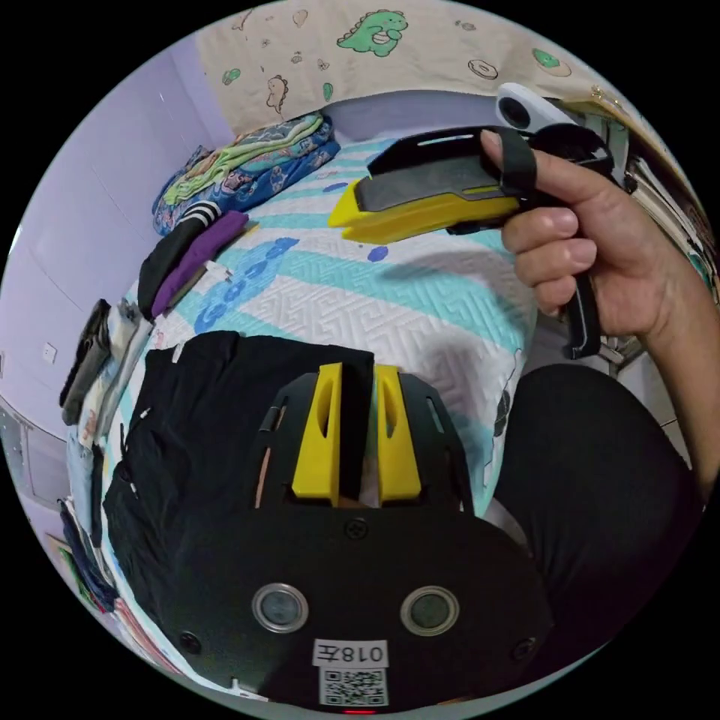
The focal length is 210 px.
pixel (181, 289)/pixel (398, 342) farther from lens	pixel (181, 289)
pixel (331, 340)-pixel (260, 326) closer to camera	pixel (331, 340)
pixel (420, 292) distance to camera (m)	0.31
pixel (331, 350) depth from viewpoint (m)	0.27
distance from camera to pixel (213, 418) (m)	0.27
